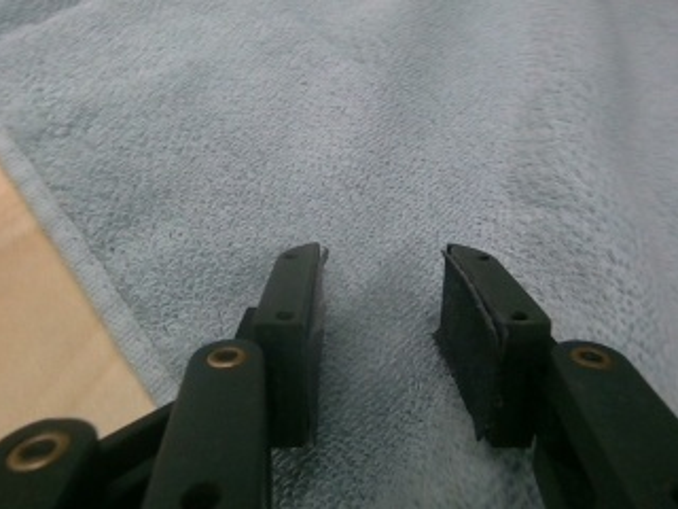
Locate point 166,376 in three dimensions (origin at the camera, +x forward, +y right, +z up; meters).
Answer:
(0.086, -0.032, -0.023)

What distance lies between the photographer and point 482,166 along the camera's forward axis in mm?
137

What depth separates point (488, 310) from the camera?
0.077 metres

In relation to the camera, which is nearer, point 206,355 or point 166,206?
point 206,355

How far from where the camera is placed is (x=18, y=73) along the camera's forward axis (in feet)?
0.430

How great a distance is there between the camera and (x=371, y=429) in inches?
3.47

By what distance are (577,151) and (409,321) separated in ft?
0.303

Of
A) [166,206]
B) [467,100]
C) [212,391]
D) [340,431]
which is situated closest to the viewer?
[212,391]

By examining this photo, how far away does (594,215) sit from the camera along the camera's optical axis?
0.124 m

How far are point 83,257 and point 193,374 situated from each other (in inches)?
2.15

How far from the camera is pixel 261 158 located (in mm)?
127

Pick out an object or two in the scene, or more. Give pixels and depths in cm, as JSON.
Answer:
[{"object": "terry cloth", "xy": [526, 136], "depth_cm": 15.1}]

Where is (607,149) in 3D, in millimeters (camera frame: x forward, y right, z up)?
(155, 91, 36)

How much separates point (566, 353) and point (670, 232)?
95 mm

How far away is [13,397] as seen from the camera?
0.097 metres

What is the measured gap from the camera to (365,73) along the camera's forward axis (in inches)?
6.37

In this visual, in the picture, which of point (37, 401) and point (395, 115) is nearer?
point (37, 401)

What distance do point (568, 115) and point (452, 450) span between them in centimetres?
12.9
